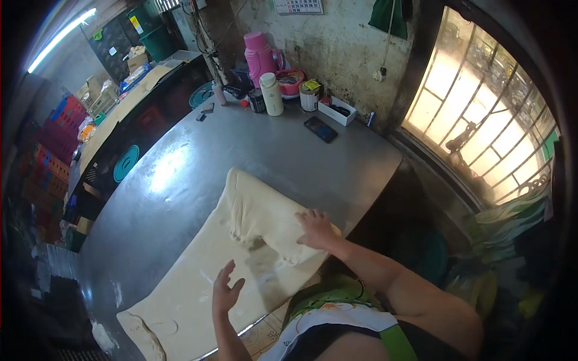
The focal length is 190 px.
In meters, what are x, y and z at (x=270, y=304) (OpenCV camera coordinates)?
(-0.045, 0.424, 0.543)

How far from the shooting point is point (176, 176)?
33.42 inches

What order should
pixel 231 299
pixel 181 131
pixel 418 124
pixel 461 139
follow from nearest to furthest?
pixel 231 299, pixel 461 139, pixel 181 131, pixel 418 124

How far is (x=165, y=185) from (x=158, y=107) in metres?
1.291

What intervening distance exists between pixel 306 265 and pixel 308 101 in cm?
75.2

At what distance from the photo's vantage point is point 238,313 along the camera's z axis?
545 millimetres

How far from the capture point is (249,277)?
594 mm

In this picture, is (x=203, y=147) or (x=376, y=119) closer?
(x=376, y=119)

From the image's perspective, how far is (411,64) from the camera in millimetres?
442

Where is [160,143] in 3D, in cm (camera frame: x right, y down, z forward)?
(-78.5, -25.7, 97.4)

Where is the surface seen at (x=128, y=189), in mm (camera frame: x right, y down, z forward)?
(-972, 36, 858)

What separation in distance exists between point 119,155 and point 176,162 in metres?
1.417

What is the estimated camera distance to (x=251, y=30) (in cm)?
82.3

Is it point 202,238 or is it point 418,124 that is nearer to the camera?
point 202,238

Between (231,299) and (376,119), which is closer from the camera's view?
(231,299)

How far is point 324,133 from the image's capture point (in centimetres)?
79.7

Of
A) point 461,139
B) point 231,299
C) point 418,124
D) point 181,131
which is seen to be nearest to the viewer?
point 231,299

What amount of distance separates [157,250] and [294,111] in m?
1.004

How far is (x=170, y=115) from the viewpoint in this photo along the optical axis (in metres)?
1.659

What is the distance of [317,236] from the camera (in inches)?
20.27

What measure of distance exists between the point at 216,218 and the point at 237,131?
0.479m

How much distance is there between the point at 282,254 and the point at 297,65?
3.053ft

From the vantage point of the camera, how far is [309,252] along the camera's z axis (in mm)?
583
